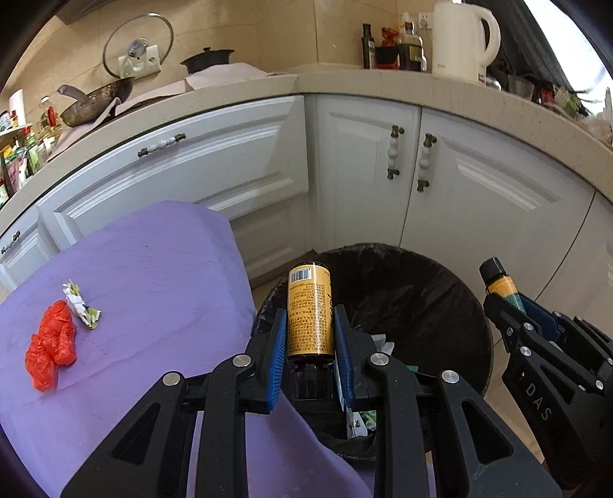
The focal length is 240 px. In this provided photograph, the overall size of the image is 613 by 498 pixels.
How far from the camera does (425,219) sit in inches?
17.54

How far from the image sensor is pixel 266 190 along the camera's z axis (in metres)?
0.656

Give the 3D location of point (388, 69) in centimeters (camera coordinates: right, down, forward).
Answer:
(29.3, -70.0, 63.1)

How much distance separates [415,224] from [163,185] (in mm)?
593

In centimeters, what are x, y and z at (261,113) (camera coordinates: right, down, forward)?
(-12.1, -36.3, 50.7)

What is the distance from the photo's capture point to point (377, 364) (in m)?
0.074

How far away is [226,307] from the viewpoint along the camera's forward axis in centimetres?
16.7

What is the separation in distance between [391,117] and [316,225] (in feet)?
1.694

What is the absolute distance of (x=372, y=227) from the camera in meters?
0.602

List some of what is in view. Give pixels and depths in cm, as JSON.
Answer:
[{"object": "bin", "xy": [452, 284], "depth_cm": 26.3}, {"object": "yellow bottle", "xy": [309, 310], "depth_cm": 10.9}, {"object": "purple cloth", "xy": [153, 276], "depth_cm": 19.4}]

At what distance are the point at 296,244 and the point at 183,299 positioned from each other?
2.458 ft

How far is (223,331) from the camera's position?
15.0cm

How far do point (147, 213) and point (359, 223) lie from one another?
0.523 meters

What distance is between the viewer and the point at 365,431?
21.9cm

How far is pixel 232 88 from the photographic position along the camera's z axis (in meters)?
0.449

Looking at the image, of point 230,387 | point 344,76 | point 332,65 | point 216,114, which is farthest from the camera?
point 332,65

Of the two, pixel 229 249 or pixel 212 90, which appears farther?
pixel 212 90
